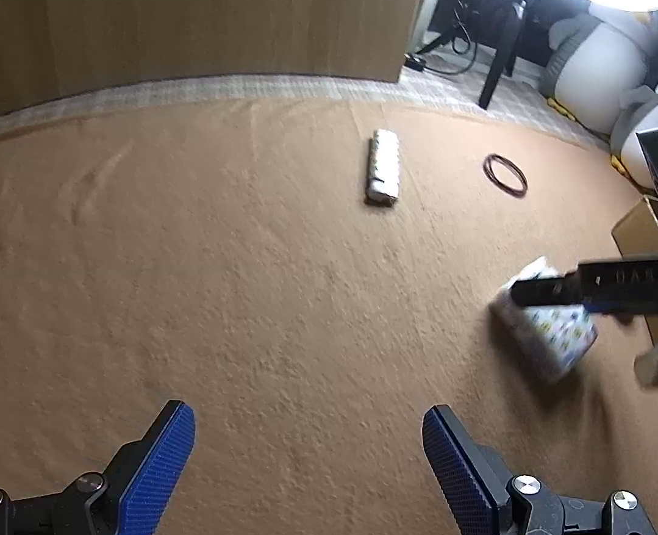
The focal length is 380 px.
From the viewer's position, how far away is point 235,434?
17.6cm

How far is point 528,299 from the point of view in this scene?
0.709 ft

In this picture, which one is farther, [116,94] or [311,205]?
[116,94]

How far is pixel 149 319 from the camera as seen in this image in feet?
0.66

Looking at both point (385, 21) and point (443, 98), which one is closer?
point (385, 21)

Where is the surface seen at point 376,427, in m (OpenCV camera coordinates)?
(0.027, 0.087, 0.192)

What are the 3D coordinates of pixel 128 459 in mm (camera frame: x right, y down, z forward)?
(-48, 45, 72)

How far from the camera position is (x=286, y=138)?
11.95 inches

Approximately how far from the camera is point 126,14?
0.27 meters

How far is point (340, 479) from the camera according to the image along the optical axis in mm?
173

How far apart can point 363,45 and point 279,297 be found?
300mm

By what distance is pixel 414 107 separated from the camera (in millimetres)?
366

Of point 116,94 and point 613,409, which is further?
point 116,94

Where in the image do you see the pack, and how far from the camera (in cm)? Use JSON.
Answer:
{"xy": [557, 335], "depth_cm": 21.6}

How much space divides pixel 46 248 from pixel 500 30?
54.2cm

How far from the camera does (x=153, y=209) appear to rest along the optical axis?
0.795ft

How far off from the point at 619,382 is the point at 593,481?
0.303 feet

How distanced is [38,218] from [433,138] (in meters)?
0.35
